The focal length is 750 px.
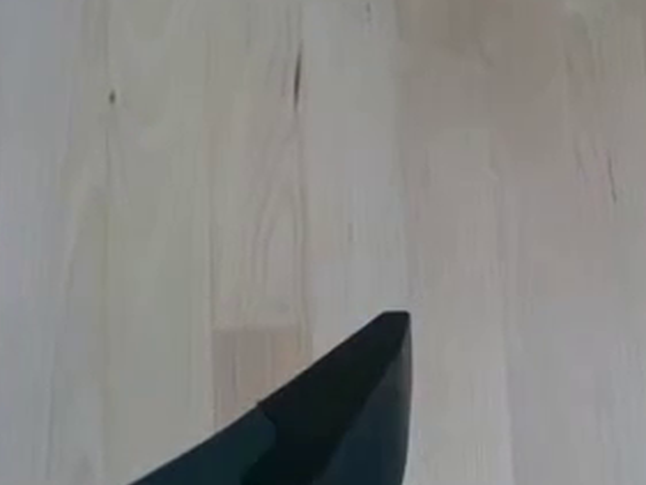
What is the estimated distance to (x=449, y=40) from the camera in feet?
1.282

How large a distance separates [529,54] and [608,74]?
46mm

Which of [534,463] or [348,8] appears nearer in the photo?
[534,463]

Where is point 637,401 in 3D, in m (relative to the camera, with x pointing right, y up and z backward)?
(0.164, -0.083, -0.368)

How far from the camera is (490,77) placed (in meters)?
0.389

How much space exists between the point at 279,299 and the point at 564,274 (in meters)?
0.146

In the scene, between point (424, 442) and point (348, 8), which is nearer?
point (424, 442)

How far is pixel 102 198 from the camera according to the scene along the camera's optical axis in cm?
37.6

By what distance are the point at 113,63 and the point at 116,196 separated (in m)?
0.066

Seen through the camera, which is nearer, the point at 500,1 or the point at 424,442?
the point at 424,442

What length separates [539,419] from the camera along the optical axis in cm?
36.6

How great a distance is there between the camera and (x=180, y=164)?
37.9 cm

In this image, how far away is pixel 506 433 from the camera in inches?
14.36

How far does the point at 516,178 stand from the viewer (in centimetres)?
38.2

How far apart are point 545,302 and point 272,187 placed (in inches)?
5.94

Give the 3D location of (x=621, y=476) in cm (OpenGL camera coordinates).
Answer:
(15.3, -12.1, -36.2)

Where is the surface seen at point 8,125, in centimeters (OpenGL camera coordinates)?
(-14.5, 5.6, -38.0)

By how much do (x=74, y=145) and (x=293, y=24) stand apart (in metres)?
0.122

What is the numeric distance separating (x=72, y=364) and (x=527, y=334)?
217 millimetres

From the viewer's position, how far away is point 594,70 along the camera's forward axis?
1.282ft

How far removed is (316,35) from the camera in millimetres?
389
